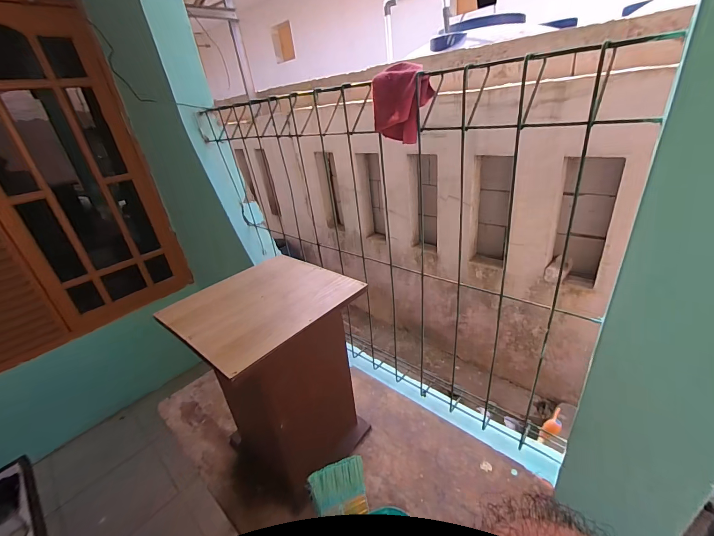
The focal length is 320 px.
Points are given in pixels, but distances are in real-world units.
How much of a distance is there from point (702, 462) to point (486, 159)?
5.008 feet

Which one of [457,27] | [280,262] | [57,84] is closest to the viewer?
[280,262]

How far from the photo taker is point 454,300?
2184 millimetres

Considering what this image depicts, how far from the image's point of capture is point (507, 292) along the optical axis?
183.0 centimetres

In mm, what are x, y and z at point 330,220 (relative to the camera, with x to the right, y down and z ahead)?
(-213, -386, 2623)

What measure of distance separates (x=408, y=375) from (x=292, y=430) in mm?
590

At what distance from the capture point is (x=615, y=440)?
0.58m

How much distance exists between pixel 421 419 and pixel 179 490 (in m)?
1.58

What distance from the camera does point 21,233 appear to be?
1991 mm

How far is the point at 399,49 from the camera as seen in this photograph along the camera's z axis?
84.03 inches

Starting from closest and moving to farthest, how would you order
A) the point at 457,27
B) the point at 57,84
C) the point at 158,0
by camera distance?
1. the point at 158,0
2. the point at 57,84
3. the point at 457,27

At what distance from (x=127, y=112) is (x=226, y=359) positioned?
78.81 inches

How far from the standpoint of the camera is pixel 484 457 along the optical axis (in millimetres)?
775

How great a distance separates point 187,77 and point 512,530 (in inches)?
69.65

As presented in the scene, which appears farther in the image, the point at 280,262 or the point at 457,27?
the point at 457,27

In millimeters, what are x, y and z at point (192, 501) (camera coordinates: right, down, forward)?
(-896, 1276, 1768)

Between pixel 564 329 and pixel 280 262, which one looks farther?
pixel 564 329

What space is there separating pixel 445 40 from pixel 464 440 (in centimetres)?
207.7

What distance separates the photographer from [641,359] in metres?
0.50

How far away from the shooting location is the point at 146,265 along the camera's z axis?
84.93 inches

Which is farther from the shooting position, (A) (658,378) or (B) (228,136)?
(B) (228,136)

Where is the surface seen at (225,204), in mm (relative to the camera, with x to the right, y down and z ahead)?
(-557, -269, 1372)

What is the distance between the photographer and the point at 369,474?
77.8 centimetres
